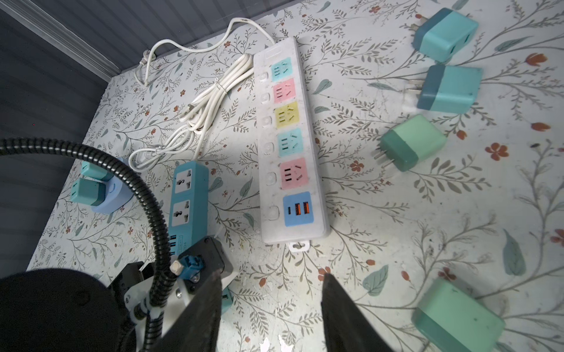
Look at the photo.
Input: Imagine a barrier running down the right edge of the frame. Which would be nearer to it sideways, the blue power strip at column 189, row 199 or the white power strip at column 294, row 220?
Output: The white power strip
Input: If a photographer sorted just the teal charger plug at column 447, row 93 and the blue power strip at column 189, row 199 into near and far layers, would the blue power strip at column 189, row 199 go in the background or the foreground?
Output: The background
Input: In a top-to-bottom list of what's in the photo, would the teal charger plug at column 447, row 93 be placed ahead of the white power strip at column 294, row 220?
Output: Yes
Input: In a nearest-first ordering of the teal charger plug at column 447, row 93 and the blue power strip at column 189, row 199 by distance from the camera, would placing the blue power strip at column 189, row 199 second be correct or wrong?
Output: Correct
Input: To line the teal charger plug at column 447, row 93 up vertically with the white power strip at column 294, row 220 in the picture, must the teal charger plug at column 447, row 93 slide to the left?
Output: Yes
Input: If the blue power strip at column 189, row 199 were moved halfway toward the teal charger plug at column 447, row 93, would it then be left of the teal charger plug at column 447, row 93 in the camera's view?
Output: Yes
